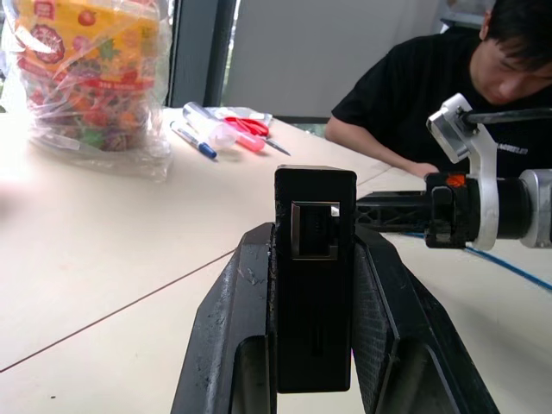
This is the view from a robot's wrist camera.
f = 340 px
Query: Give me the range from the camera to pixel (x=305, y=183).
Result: 8.3 centimetres.
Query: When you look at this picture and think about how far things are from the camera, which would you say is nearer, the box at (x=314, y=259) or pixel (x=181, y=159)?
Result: The box at (x=314, y=259).
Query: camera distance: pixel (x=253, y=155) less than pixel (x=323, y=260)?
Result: No.
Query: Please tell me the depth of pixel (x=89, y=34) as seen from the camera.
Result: 29.8 centimetres.
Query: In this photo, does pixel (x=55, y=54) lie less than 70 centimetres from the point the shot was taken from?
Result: Yes.
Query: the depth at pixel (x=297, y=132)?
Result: 68.5 centimetres.
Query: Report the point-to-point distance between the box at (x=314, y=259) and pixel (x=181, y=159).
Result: 38.3 centimetres.
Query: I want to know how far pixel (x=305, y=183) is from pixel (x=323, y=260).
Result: 1.9 centimetres.
